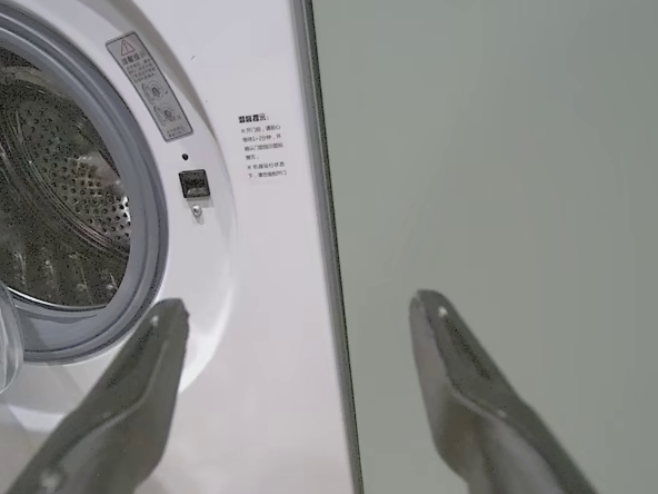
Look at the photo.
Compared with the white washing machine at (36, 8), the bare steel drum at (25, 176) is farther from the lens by 264 mm.
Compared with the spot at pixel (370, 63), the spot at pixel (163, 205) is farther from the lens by 84 mm.
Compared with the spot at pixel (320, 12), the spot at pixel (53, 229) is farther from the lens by 284 mm.
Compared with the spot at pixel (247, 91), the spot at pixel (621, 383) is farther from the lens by 81 mm.
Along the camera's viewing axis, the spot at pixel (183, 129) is 403 mm out.
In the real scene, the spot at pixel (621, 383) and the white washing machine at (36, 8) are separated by 530 mm, point to point.
